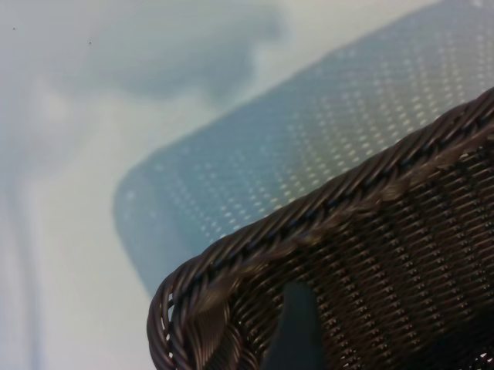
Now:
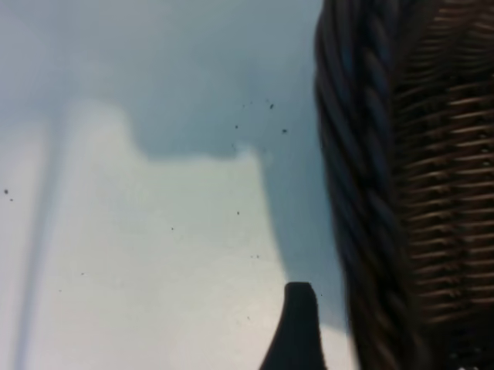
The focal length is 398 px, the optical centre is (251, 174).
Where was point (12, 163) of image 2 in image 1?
out of view
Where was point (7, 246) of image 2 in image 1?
out of view
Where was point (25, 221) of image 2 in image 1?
out of view
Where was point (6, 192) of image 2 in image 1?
out of view
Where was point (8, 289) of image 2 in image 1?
out of view
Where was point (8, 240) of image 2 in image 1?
out of view
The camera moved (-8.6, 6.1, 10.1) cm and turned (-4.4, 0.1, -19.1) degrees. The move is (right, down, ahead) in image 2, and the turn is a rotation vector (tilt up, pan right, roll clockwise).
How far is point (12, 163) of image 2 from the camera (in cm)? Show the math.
In image 1: out of view, so can't triangulate
Depth ≈ 19.4 cm
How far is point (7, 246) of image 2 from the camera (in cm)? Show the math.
In image 1: out of view, so can't triangulate
Depth ≈ 19.5 cm
